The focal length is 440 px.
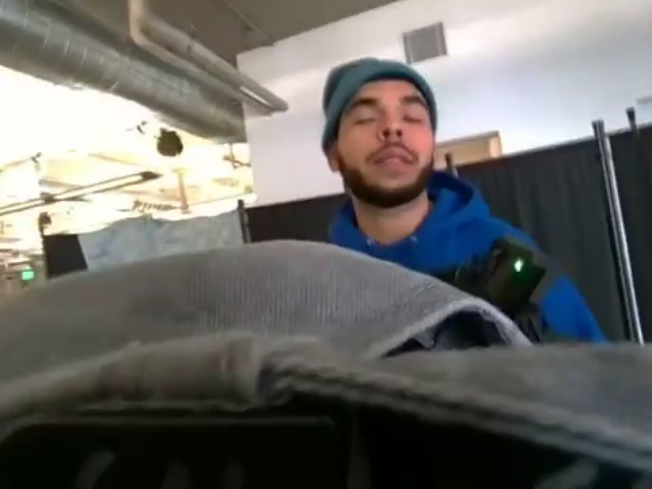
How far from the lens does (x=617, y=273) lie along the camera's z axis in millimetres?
1678

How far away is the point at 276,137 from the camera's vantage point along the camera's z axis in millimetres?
4078

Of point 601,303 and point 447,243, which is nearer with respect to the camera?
point 447,243

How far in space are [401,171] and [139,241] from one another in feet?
6.88

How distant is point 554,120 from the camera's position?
3257 mm

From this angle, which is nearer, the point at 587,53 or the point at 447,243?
the point at 447,243

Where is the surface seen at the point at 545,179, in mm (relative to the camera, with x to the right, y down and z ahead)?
(904, -266, 1821)

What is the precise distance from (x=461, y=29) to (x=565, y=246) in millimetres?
2489

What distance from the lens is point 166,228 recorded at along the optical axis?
8.168 ft

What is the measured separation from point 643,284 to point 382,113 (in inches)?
58.85

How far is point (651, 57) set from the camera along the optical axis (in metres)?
3.01

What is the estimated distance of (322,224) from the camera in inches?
94.31

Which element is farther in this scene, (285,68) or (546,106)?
(285,68)

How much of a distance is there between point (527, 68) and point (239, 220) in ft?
8.18

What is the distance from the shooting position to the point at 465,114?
3517 mm

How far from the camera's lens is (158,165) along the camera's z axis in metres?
3.98

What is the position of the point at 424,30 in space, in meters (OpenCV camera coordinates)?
(0.818, -1.777, 3.666)

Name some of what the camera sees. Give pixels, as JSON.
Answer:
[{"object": "hat", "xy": [288, 313]}]
